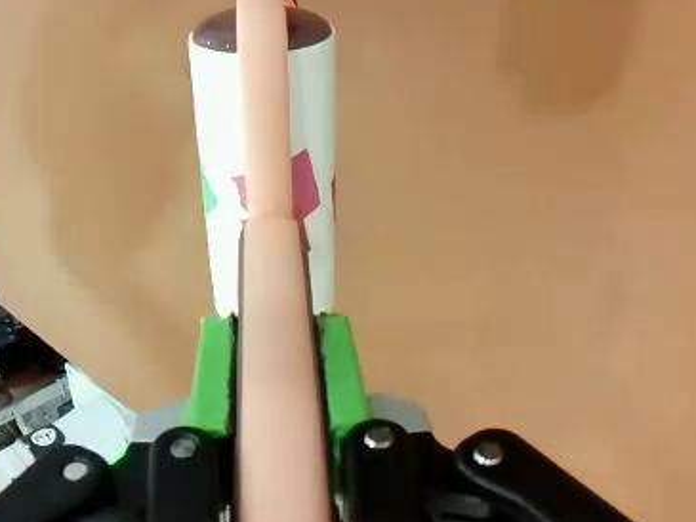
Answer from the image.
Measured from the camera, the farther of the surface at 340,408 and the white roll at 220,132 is the white roll at 220,132.
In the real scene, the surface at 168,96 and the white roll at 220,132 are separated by 33.7 cm, point to point.
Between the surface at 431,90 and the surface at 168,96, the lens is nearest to the surface at 431,90.
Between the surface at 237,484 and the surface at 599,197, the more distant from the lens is the surface at 599,197.
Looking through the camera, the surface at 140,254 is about 59.7 cm away.
